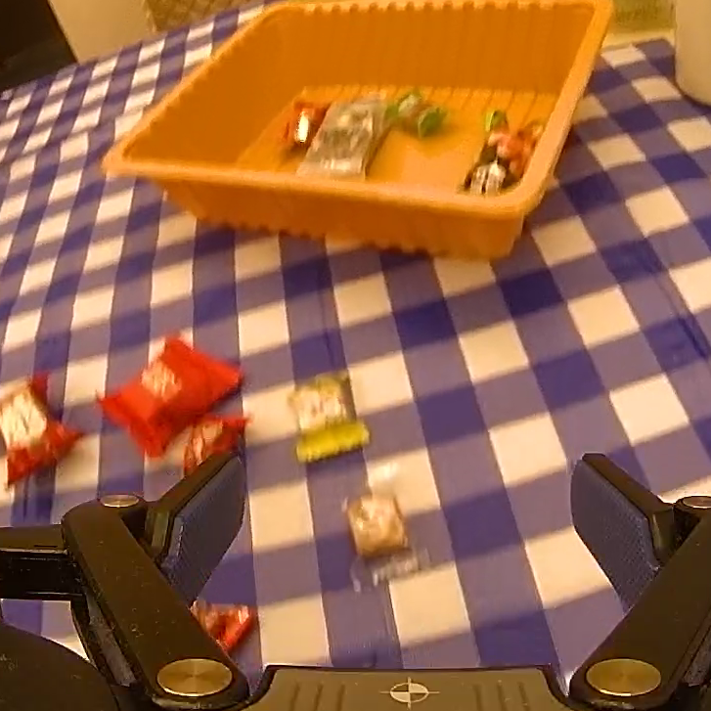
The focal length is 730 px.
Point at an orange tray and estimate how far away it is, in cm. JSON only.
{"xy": [520, 54], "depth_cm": 46.3}
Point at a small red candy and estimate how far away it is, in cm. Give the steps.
Location: (184, 380)
Opposite edges: (147, 365), (196, 419)
Apparent size = sqrt((196 - 147)**2 + (419 - 365)**2) = 73 px
Physical size ~ 3.5 cm
Depth = focal length * physical size / apparent size = 730 * 3.5 / 73 = 35.0 cm
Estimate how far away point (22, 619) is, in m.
0.269
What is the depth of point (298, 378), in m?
0.353
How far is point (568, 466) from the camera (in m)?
0.290
